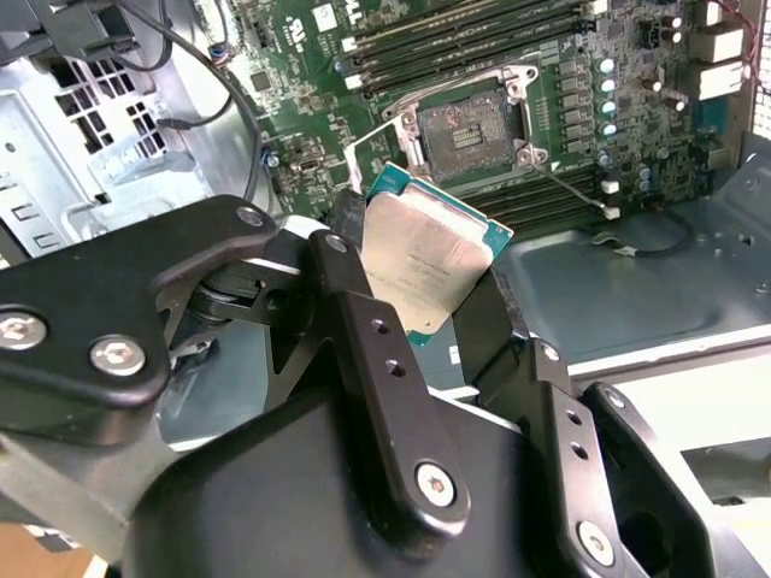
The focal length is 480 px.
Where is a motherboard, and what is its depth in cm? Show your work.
Position in the image: (494, 96)
Edge pixels: (259, 119), (727, 119)
Apparent span = 727 - 259 = 468 px
True span: about 30.6 cm
Depth = focal length * true span / apparent span = 480 * 30.6 / 468 = 31.4 cm
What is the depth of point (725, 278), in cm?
27.1
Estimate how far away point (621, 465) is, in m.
0.100
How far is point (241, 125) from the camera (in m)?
0.338
